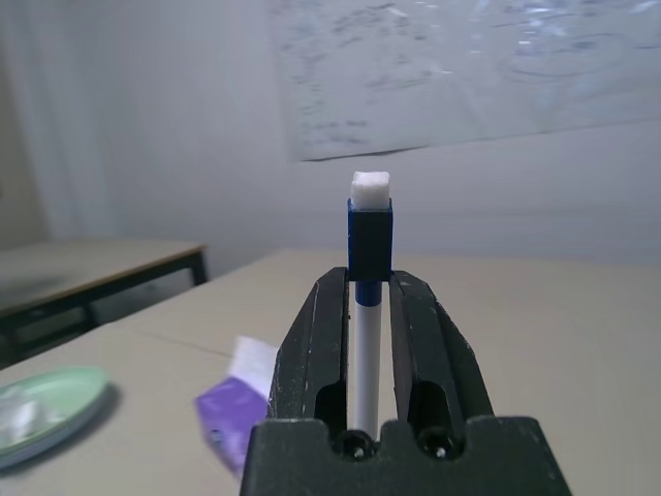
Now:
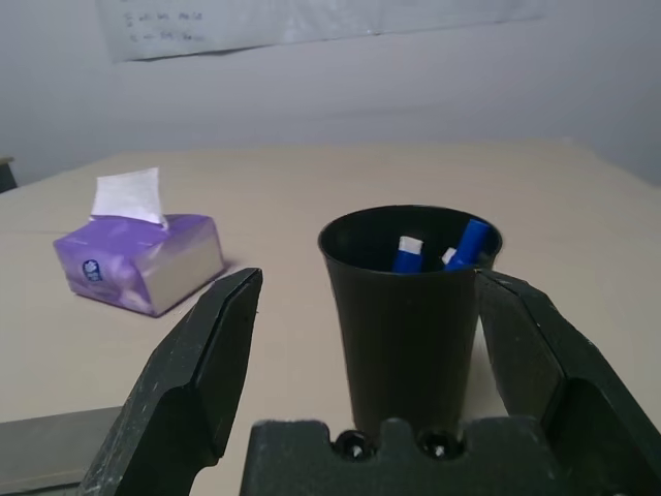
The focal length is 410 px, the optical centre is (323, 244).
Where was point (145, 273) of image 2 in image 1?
hidden
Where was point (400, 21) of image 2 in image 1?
[574, 116]
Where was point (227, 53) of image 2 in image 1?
[387, 153]
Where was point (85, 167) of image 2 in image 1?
[254, 263]
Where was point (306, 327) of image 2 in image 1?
out of view
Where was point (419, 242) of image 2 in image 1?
out of view
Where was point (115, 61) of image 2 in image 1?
[291, 162]
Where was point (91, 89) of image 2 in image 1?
[271, 184]
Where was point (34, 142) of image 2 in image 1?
[225, 224]
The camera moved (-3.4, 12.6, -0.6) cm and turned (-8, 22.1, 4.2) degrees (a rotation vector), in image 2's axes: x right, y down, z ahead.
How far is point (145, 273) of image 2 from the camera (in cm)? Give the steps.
Same point in image 1: hidden, so can't triangulate
Depth ~ 34.1 cm
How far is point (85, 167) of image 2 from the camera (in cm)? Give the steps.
Same point in image 1: (254, 263)
Lens distortion: small
With the camera's turn undone = (254, 263) rotated by (8, -22.1, -4.2) degrees = (69, 216)
Parallax in y = 216 - 167 = 49 px
Pixels from centre = 216 - 244 = -28 px
Depth = (focal length * move down - pixels from centre * move ahead) / parallax = (410 * 12.6 - (-28) * (-0.6)) / 49 = (5166 - 16.8) / 49 = 5149.2 / 49 = 105.1 cm
